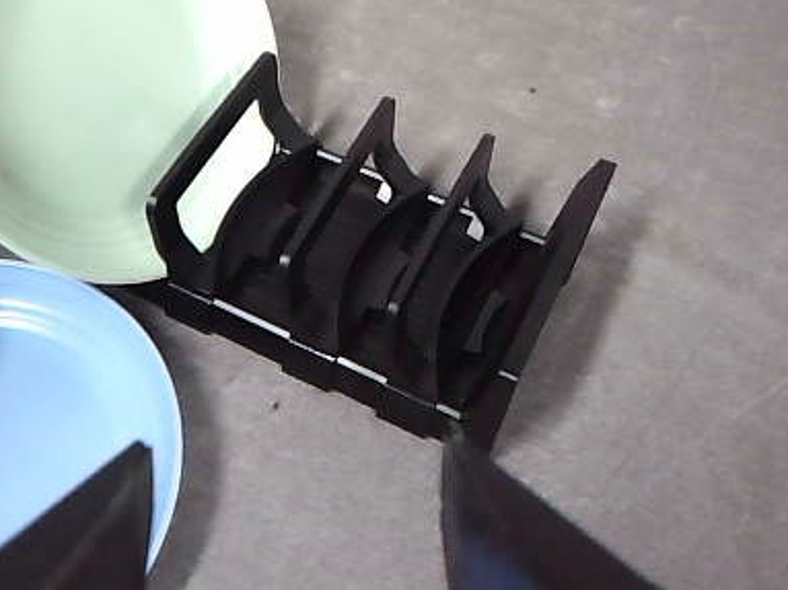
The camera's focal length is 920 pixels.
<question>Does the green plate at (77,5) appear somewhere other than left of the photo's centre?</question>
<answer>No.</answer>
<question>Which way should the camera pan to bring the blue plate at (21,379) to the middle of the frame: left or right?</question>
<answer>Left.</answer>
